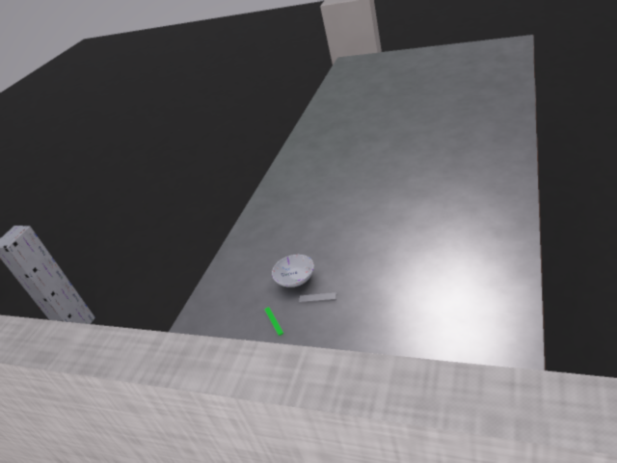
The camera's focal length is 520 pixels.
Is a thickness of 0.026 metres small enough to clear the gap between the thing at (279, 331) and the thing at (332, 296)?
Yes.
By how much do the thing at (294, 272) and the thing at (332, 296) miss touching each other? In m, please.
0.022 metres.
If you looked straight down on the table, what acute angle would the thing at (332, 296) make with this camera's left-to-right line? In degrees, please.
6 degrees.
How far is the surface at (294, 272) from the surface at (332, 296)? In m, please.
0.118 metres.
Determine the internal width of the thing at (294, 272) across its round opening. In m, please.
0.085 metres.
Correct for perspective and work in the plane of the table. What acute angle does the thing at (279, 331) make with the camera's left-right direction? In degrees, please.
66 degrees.
